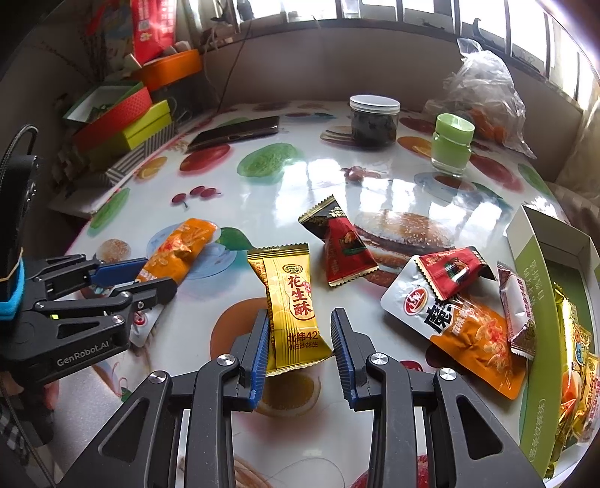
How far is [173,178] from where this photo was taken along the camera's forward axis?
0.284 meters

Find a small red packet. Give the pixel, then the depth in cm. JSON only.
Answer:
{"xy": [446, 272], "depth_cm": 13.3}

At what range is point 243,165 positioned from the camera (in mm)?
271

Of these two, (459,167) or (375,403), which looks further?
(459,167)

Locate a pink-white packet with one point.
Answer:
(519, 308)

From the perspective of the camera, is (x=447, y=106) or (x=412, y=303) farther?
(x=447, y=106)

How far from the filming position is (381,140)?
0.273 metres

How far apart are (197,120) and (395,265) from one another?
59.8cm

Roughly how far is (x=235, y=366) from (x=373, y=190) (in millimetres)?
198

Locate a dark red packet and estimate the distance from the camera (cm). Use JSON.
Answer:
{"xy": [341, 248], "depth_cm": 15.3}

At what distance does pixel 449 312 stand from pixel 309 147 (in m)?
0.255

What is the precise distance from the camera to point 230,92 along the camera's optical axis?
49.5 cm

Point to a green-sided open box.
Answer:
(540,300)

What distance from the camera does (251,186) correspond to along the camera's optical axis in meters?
0.237

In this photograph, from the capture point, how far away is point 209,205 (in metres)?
0.227

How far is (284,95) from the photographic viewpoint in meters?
0.483

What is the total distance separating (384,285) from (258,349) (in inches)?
3.84

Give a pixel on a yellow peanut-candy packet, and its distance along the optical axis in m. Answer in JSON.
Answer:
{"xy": [291, 304], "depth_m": 0.114}

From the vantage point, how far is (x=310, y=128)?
330mm

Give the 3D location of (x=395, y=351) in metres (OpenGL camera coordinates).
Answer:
(0.056, -0.056, -0.119)

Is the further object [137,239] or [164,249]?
[137,239]

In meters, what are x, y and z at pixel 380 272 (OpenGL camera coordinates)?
(0.057, -0.012, -0.154)
